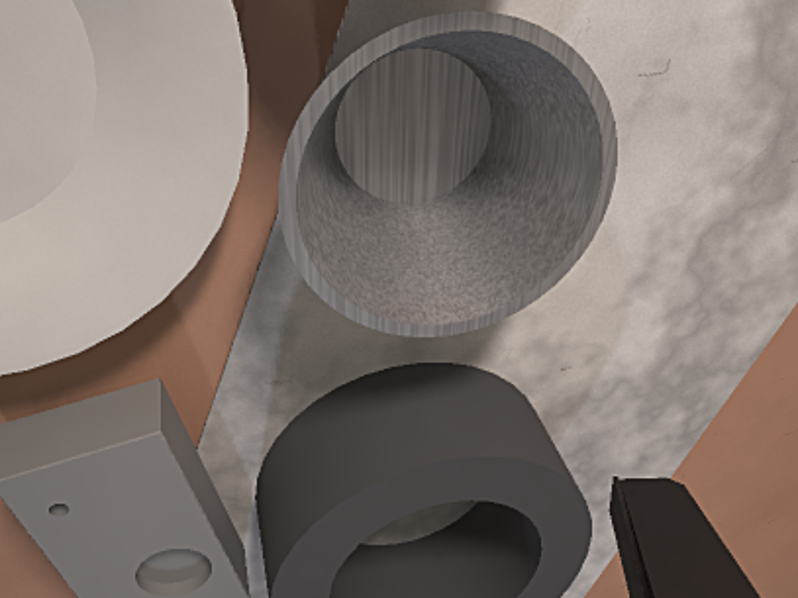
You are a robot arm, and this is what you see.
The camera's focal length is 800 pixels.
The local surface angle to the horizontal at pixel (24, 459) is 90°.
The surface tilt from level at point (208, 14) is 29°.
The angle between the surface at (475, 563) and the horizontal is 90°.
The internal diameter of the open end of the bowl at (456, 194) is 7.7 cm.
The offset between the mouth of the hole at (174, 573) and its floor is 0.6 cm.
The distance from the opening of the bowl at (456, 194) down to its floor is 4.1 cm.
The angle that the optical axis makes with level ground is 54°.
